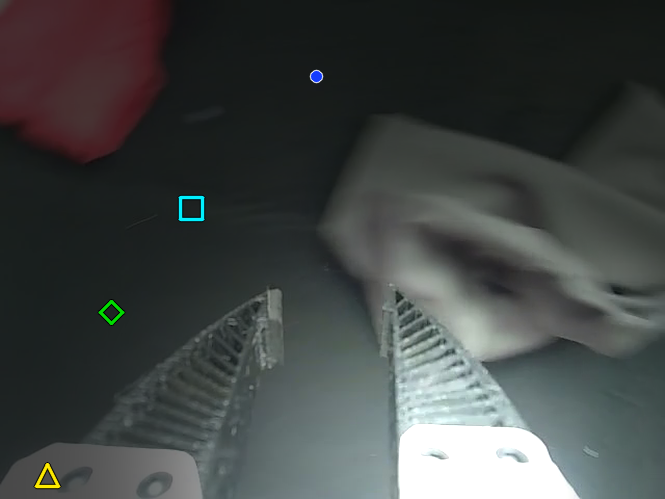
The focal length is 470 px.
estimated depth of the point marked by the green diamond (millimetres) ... 300
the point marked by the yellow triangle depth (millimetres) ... 69
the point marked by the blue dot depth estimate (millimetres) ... 294
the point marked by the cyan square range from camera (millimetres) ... 298
